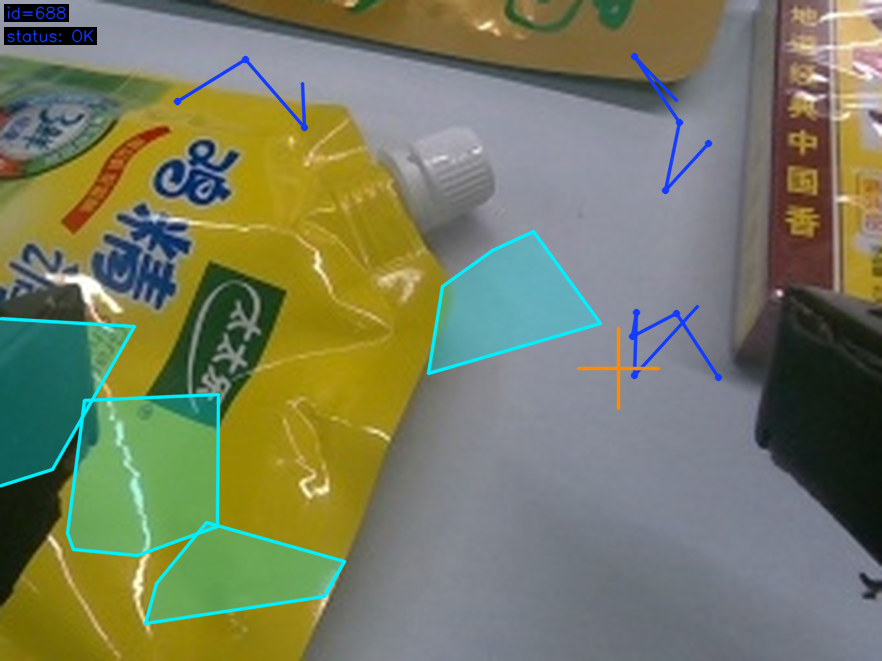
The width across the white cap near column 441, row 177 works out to 2 centimeters.
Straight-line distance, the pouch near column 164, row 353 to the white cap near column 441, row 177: 7 centimeters.
